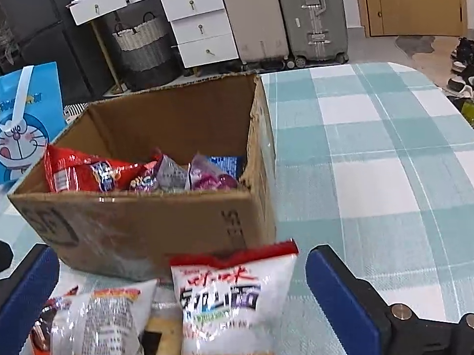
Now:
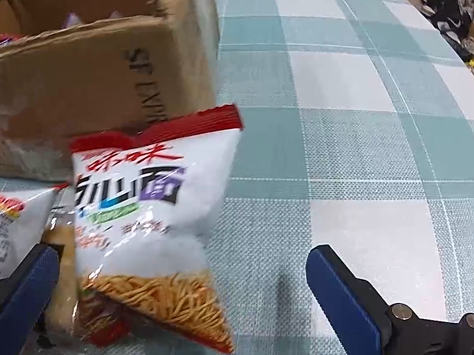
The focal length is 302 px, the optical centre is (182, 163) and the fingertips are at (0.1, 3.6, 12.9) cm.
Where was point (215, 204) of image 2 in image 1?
[280, 308]
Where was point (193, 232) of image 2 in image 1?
[265, 326]
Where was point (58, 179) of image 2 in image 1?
[148, 280]
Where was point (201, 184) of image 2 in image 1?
[271, 296]
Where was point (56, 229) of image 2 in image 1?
[154, 322]
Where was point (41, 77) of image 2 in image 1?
[150, 217]
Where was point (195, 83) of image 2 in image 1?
[265, 221]
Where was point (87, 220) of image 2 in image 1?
[193, 320]
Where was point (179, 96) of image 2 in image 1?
[255, 236]
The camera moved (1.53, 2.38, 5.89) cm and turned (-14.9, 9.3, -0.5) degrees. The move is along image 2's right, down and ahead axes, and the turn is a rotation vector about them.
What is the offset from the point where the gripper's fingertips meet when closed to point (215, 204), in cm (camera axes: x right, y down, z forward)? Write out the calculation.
Match in image 1: (280, 308)
Lens distortion: too large to triangulate
Depth: about 11.2 cm
Right of the camera = (x - centre x) * depth / focal length = (215 - 182) * 11.2 / 302 = 1.2 cm
Down from the camera = (y - centre y) * depth / focal length = (204 - 163) * 11.2 / 302 = 1.5 cm
From the fingertips = (right, down, depth) - fingertips = (1.2, 1.5, 11.2) - (0.1, 3.6, 12.9) = (1.1, -2.1, -1.7) cm
Between the fingers? no
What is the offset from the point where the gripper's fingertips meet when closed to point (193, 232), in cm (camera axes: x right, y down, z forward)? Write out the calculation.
Match in image 1: (265, 326)
Lens distortion: too large to triangulate
Depth: about 10.5 cm
Right of the camera = (x - centre x) * depth / focal length = (193 - 182) * 10.5 / 302 = 0.4 cm
Down from the camera = (y - centre y) * depth / focal length = (232 - 163) * 10.5 / 302 = 2.4 cm
From the fingertips = (right, down, depth) - fingertips = (0.4, 2.4, 10.5) - (0.1, 3.6, 12.9) = (0.3, -1.2, -2.4) cm
Between the fingers? maybe
